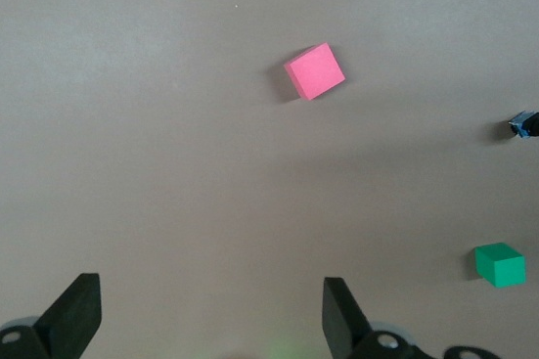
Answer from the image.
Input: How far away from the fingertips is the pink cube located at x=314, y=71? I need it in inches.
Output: 16.7 in
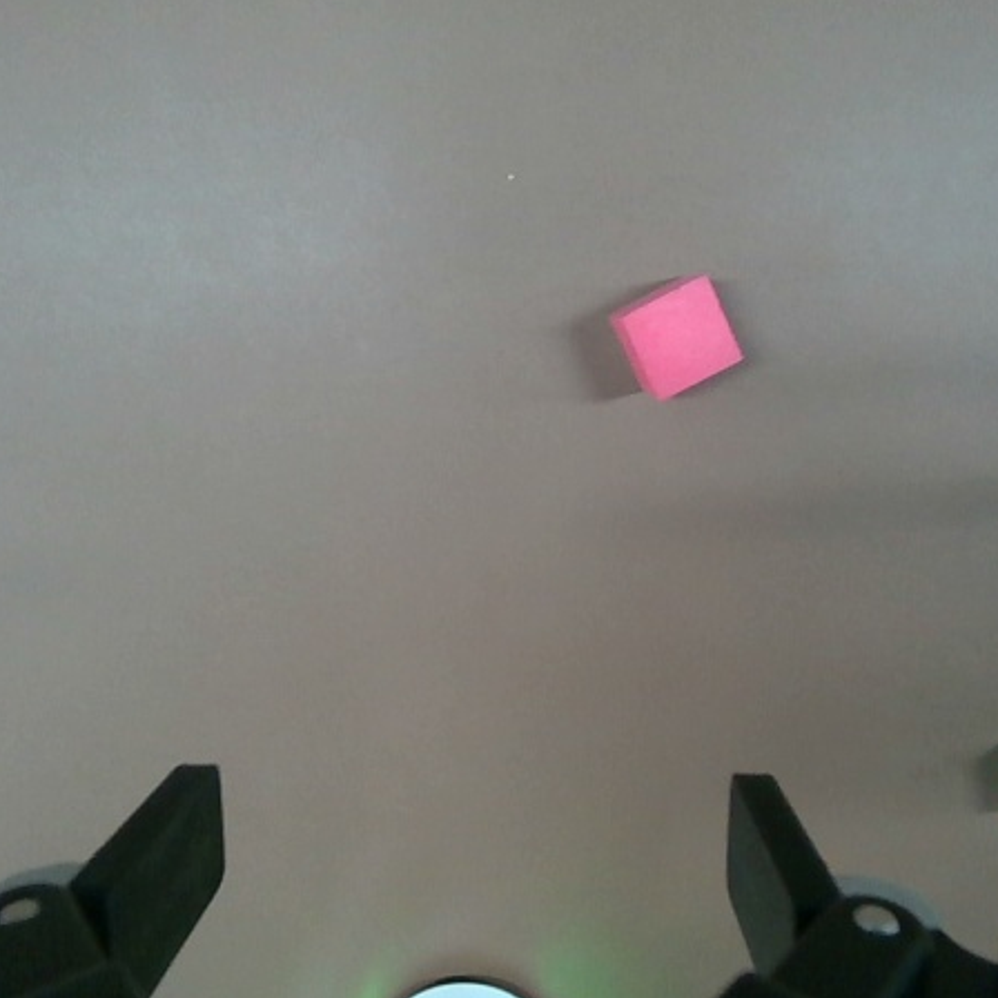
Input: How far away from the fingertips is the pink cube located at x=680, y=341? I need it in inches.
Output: 16.6 in
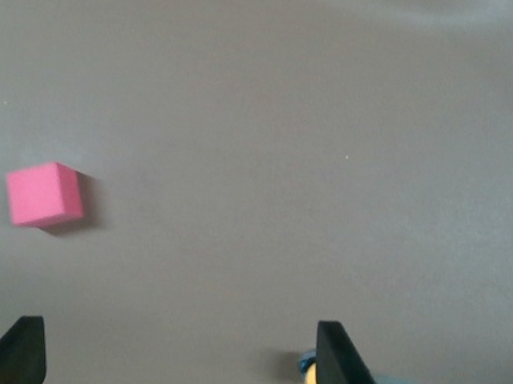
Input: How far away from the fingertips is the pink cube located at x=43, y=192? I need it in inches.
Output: 15.0 in
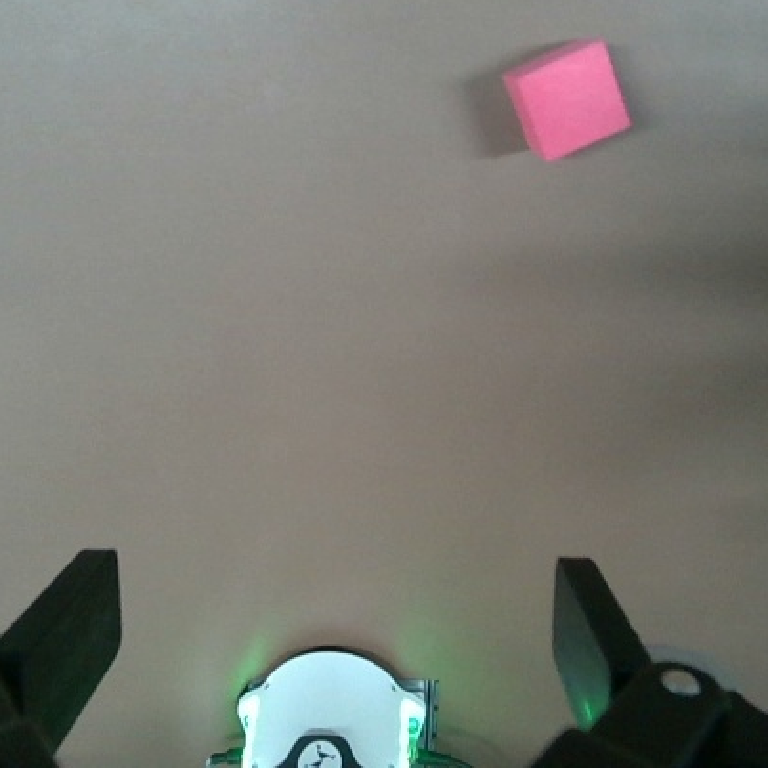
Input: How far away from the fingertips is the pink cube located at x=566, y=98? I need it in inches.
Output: 15.7 in
